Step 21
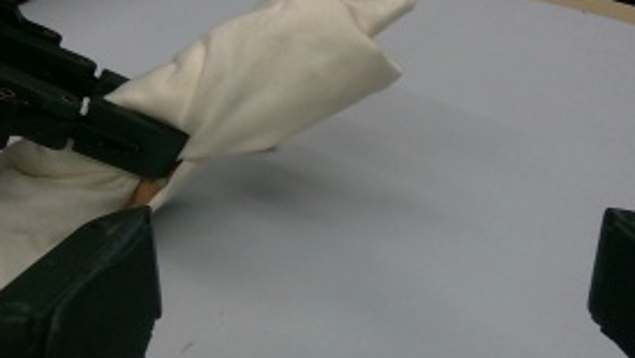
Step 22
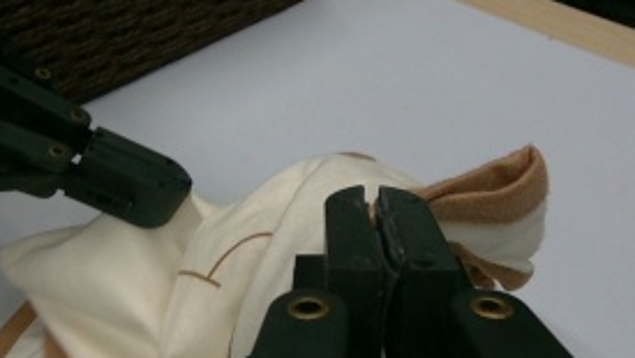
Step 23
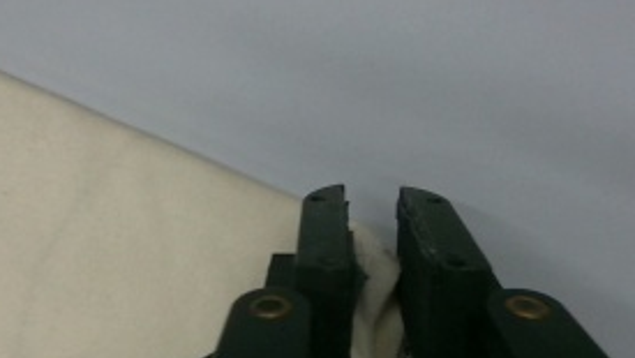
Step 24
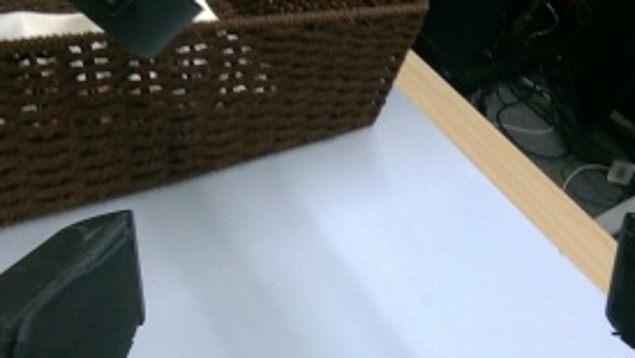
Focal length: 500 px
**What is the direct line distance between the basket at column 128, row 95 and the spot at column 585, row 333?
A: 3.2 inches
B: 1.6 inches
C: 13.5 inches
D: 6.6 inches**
C

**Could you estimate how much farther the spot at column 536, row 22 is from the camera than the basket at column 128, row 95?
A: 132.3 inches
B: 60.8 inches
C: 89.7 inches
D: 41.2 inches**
B

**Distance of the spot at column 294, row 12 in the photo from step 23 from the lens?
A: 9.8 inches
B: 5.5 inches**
B

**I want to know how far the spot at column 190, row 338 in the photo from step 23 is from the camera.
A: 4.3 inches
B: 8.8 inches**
A

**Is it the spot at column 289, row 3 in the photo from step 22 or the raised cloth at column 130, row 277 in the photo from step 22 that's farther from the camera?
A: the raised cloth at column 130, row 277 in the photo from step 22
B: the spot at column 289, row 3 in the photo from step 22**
B

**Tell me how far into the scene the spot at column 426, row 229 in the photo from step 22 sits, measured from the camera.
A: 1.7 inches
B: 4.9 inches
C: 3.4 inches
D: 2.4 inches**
C

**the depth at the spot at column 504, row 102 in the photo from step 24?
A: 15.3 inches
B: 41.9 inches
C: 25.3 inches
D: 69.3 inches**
D

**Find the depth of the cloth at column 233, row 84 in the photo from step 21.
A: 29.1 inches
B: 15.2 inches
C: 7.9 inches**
C

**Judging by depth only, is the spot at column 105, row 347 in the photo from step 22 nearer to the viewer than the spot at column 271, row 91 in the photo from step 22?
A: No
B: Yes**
B

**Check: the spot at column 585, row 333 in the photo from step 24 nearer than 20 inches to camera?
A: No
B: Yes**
B

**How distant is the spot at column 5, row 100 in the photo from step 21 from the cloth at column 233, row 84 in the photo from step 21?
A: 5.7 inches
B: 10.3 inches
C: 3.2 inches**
C

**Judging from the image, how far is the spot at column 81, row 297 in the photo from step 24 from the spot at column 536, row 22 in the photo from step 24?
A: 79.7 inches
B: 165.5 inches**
A

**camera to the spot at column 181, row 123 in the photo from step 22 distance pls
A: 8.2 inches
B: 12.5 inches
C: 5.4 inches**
B

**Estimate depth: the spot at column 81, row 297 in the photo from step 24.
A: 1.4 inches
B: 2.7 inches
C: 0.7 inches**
B

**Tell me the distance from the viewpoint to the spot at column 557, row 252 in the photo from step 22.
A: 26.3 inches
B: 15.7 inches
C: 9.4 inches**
C

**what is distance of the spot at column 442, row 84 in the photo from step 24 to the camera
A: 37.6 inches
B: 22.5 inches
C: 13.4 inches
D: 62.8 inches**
B

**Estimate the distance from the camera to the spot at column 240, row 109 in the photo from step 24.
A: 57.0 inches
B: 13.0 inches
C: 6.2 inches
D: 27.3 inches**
B

